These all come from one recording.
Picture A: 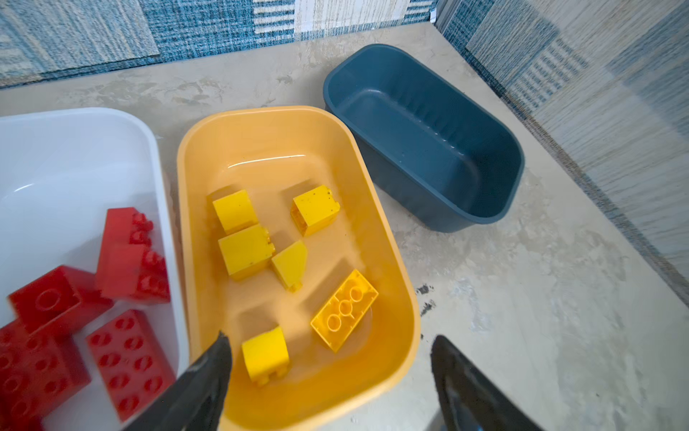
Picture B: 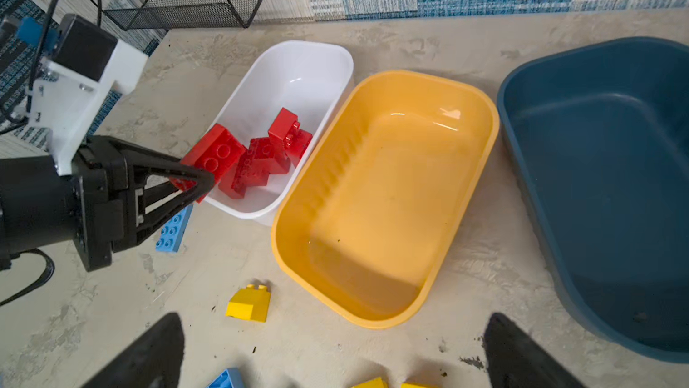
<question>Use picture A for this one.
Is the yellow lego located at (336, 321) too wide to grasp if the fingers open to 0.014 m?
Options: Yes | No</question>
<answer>Yes</answer>
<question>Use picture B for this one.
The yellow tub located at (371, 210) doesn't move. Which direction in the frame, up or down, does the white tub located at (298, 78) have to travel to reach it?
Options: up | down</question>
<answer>down</answer>
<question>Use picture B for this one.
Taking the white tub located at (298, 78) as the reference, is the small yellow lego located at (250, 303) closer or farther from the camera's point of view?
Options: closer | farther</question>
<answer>closer</answer>
